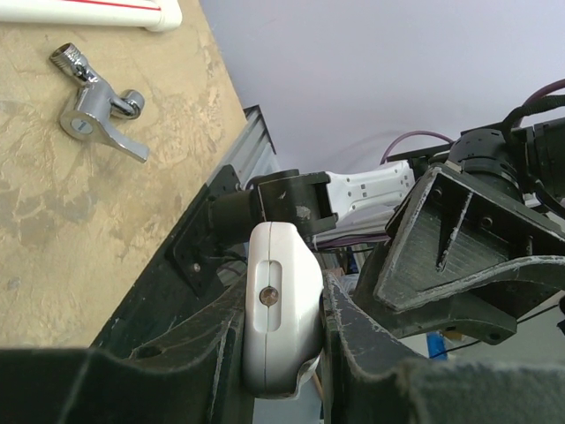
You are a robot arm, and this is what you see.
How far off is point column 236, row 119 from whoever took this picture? ~0.611 m.
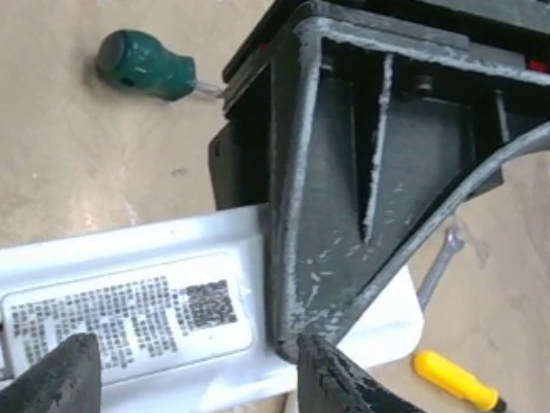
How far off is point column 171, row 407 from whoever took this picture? ~0.162 m.
